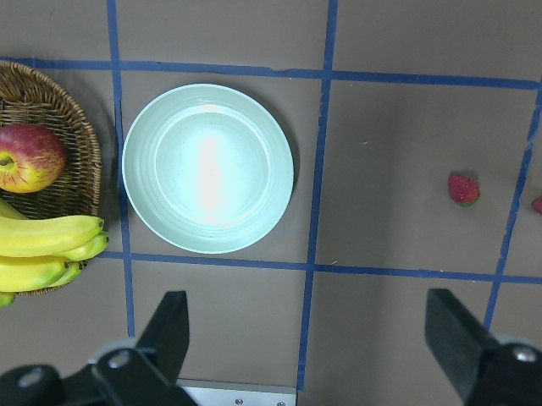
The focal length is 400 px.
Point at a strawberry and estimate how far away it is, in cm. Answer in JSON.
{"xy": [463, 189], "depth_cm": 45.3}
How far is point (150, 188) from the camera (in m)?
0.474
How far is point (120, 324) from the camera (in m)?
0.549
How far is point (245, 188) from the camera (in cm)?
47.6
